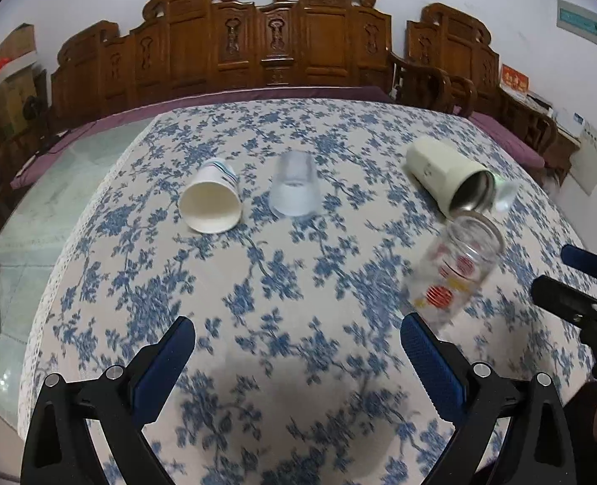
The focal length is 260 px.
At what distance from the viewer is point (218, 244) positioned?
0.282 meters

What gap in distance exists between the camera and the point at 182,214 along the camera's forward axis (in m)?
0.268

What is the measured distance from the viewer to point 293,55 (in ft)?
3.424

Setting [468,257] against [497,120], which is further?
[497,120]

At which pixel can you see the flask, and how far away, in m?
(452, 176), 0.272 m

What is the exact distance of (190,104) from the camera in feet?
3.208

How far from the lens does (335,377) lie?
189 millimetres

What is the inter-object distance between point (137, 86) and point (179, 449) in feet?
5.191

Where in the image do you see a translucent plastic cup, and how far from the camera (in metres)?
(295,186), 0.292 metres

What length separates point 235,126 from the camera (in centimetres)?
50.3

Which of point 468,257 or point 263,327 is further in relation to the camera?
point 263,327

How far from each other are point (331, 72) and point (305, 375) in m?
1.348

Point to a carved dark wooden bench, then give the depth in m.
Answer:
(257,40), 0.982 m

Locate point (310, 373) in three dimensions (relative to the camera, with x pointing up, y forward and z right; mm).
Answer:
(-107, 191, 9)

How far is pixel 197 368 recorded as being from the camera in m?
0.188

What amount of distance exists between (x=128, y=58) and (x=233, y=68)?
65.1 centimetres

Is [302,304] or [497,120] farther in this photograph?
[497,120]

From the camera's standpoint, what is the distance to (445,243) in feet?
0.558

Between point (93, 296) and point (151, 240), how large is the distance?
10.3cm

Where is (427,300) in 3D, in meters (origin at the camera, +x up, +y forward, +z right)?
(-0.050, 0.197, 0.110)

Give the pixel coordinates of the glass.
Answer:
[456,272]
